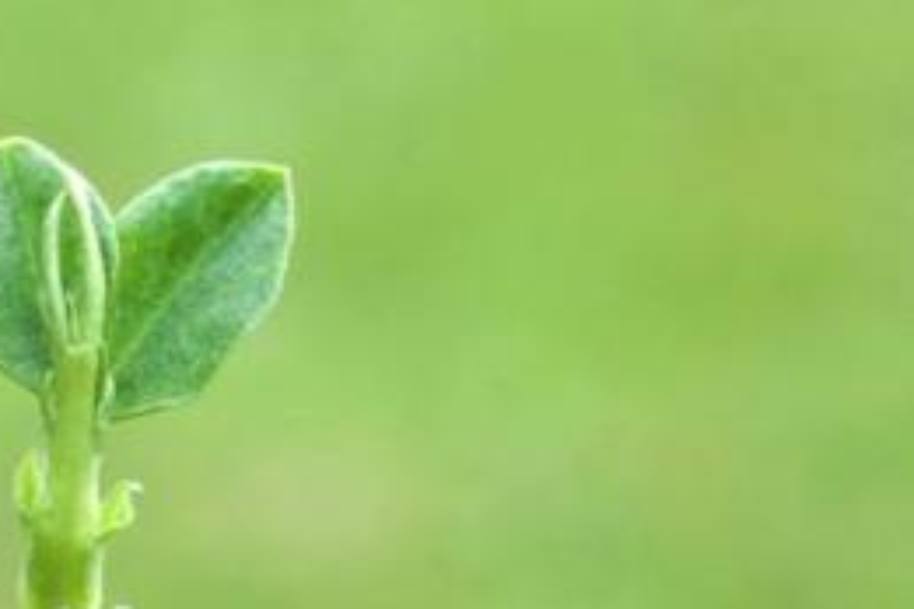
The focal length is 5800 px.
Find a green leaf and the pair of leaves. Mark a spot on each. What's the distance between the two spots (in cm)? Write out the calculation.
Green leaf: at (194, 278), depth ~ 28.9 cm
Pair of leaves: at (141, 260), depth ~ 28.9 cm
Offset in the image plane ~ 0.3 cm
Depth offset = 28.9 - 28.9 = 0.0 cm
Distance = sqrt(offset in the image plane**2 + depth offset**2) = sqrt(0.3**2 + 0.0**2) = 0.3 cm
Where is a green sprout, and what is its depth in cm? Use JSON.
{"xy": [96, 379], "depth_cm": 28.3}
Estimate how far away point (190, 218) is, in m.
0.29
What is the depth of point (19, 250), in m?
0.29
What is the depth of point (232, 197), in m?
0.29
